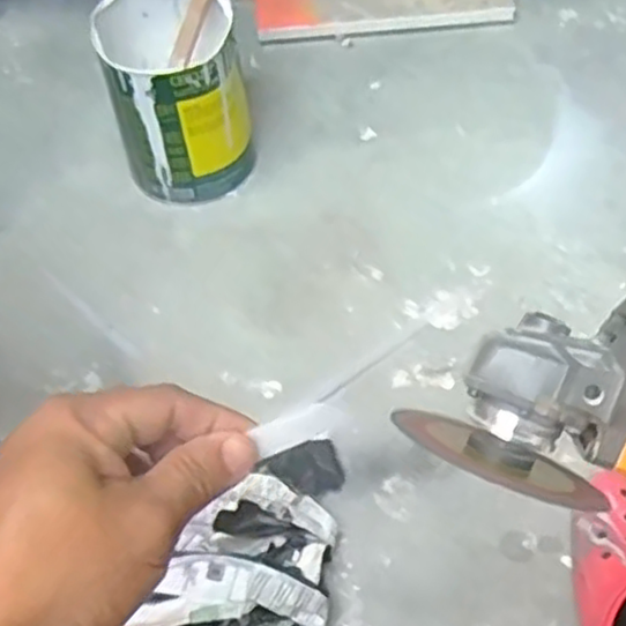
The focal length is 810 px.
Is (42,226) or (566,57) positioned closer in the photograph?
(42,226)

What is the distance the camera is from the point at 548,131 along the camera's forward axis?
110.2cm

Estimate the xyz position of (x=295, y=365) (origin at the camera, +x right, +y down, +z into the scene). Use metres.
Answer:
(-0.019, 0.058, 0.895)

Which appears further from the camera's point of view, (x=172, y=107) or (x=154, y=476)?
(x=172, y=107)

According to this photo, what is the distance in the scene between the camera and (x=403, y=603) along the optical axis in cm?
73.8

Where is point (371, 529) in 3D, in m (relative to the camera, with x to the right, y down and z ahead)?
(0.056, 0.209, 0.780)

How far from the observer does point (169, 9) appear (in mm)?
1001

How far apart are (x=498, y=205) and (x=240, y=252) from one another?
0.329 m

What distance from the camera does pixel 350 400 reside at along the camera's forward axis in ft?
2.802

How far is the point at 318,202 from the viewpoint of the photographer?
103.4 cm

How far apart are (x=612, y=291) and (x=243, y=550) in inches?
19.76

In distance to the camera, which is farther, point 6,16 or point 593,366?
point 6,16

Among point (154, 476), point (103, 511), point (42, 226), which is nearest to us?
point (103, 511)

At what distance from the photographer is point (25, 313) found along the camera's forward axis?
950 millimetres

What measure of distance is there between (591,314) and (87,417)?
2.369 feet

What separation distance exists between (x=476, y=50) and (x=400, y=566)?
2.499 ft

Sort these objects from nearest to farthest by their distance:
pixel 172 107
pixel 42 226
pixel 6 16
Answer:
pixel 172 107, pixel 42 226, pixel 6 16

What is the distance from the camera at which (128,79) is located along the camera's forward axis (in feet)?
2.945

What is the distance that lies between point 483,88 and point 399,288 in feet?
1.225

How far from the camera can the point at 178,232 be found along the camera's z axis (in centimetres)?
102.2

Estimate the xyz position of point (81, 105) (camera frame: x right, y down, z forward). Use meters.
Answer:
(-0.322, -0.289, 1.159)

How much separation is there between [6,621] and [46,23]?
4.076 ft

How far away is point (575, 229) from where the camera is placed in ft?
3.257
